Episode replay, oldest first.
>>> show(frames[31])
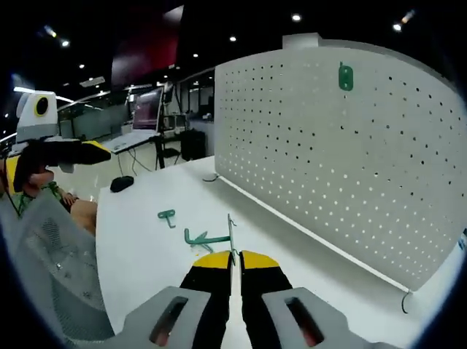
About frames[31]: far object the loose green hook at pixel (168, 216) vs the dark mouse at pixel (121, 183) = dark mouse
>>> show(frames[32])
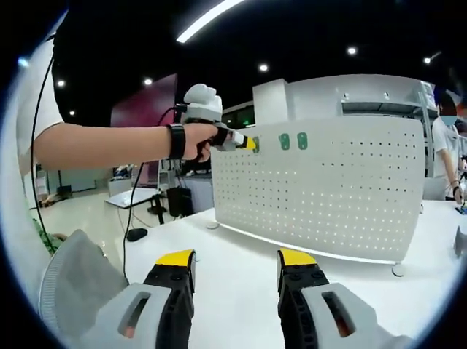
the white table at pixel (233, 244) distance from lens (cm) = 47.9
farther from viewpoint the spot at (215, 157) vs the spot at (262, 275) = spot at (215, 157)
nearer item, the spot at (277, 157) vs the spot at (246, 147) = spot at (246, 147)
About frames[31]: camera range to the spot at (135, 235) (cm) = 27.0
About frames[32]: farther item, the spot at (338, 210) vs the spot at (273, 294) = spot at (338, 210)
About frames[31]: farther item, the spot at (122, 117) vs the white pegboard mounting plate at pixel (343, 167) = spot at (122, 117)
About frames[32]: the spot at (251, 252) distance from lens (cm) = 42.4
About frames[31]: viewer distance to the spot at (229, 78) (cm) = 34.9
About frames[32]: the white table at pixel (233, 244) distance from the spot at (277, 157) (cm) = 30.5
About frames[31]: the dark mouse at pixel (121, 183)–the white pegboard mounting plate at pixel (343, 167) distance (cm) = 61.1
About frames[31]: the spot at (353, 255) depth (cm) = 21.4
